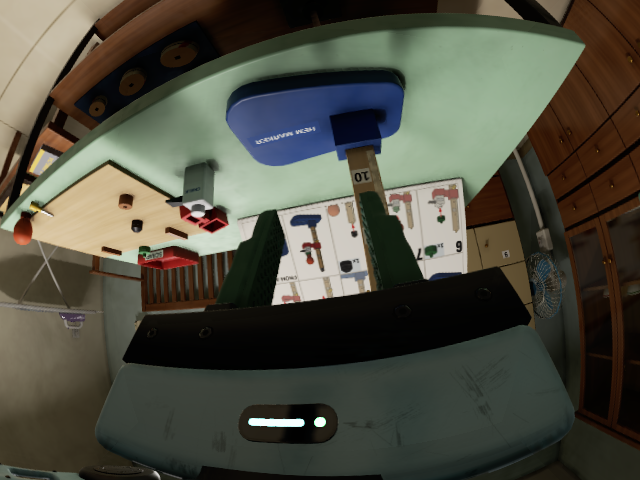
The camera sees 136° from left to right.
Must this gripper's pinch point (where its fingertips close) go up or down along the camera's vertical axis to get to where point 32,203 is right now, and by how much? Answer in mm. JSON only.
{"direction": "up", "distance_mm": 44}

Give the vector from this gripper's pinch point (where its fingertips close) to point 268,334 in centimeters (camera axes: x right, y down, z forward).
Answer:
(-1.3, 3.6, -9.1)

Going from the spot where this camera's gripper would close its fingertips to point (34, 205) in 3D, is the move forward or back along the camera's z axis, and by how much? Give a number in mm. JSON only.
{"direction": "forward", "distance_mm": 98}

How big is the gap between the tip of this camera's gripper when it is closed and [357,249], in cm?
33.9

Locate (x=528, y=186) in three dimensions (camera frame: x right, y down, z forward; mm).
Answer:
(1368, -351, 1373)

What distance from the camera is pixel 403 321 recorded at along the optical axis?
56 millimetres

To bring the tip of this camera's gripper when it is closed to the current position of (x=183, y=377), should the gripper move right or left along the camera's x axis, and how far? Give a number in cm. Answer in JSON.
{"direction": "left", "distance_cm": 3.3}

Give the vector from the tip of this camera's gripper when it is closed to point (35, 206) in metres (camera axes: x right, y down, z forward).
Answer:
(-0.450, -0.039, 0.100)

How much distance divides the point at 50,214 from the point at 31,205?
4.0 centimetres

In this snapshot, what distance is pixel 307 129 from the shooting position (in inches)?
9.45

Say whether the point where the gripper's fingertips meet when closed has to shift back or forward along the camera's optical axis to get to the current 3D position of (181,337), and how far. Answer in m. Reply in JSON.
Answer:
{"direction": "back", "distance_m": 0.088}

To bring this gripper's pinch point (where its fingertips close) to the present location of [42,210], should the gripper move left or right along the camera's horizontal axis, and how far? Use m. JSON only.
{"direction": "left", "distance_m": 0.447}

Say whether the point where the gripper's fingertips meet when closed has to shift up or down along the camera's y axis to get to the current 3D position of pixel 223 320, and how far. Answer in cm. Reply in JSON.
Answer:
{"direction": "down", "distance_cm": 3.6}

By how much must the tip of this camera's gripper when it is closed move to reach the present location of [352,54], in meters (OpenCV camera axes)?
(0.026, -0.133, 0.025)

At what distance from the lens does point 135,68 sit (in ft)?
1.373

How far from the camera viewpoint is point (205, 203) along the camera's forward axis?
291 millimetres

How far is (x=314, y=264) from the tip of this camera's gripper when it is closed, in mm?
353

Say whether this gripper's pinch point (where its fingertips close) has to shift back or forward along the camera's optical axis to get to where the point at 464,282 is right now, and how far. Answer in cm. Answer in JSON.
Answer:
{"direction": "back", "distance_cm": 9.2}
